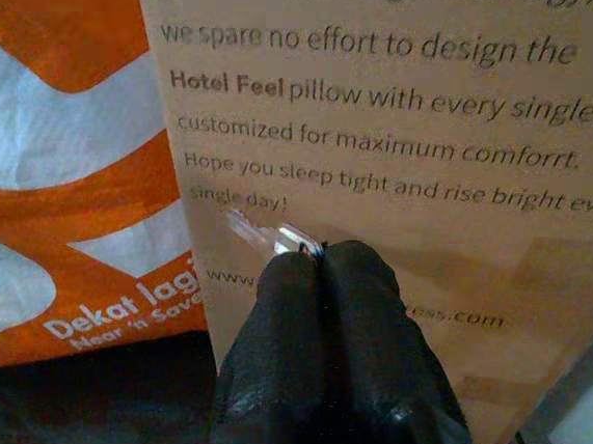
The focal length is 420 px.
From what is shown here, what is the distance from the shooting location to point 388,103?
122 millimetres

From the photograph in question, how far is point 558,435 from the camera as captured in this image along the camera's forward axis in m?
0.275

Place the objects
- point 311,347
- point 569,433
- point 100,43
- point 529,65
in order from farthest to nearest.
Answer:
point 569,433
point 100,43
point 529,65
point 311,347

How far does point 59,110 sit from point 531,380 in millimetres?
238

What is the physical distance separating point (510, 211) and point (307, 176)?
0.067 metres

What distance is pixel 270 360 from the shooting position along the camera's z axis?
0.059 meters

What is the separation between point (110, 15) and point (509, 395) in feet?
0.804

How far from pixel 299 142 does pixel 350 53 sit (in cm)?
3.3

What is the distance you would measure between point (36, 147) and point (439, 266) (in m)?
0.173

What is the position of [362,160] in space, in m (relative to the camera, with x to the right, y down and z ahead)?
(0.021, -0.020, 0.136)

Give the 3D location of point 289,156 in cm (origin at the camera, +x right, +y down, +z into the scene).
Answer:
(-0.3, -2.2, 14.0)

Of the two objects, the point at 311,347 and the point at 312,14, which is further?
the point at 312,14

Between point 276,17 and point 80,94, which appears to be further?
point 80,94

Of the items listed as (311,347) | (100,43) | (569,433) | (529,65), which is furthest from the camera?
(569,433)

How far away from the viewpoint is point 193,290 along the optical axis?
9.92 inches

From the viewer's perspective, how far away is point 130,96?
176 mm

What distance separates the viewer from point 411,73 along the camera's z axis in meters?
0.115

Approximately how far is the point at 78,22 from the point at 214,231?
9.4cm

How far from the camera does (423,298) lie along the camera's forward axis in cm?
17.2

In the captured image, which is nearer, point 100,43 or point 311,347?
point 311,347

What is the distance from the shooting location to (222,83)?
0.128 m

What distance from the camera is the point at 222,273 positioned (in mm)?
191

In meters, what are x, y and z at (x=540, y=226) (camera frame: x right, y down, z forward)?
(0.080, 0.002, 0.140)
